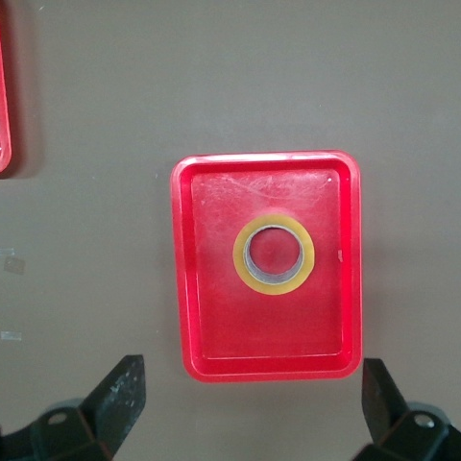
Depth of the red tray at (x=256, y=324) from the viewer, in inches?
22.5

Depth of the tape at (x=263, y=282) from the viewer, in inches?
20.3

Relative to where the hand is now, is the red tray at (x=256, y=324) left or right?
left

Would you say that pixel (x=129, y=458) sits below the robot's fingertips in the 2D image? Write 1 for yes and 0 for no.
1

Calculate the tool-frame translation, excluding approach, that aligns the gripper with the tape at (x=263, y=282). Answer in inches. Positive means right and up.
-0.4, -2.0

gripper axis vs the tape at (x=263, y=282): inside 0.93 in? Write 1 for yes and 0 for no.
0

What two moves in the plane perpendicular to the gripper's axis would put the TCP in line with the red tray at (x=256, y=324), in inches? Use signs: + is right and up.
-0.9, -5.1

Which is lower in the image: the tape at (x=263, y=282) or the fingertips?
the fingertips

